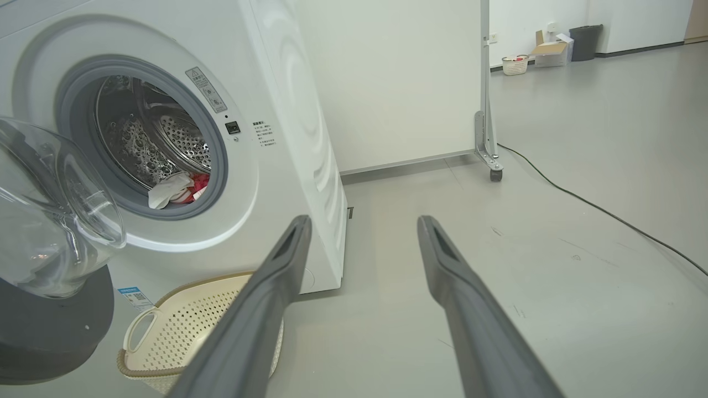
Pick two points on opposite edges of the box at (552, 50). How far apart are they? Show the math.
Real size ≈ 29.5 cm
Endpoints: (535, 48), (571, 54)
Size in pixels = √((571 - 535)² + (54 - 48)²) = 36 px
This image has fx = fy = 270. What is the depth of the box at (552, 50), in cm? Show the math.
Depth = focal length × real size / size in pixels = 270 × 29.5 / 36 = 221.2 cm
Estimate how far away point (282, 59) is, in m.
0.509
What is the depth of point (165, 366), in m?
0.531
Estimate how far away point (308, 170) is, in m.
0.555
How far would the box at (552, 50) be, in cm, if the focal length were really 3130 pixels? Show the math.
Depth = focal length × real size / size in pixels = 3130 × 29.5 / 36 = 2564.9 cm
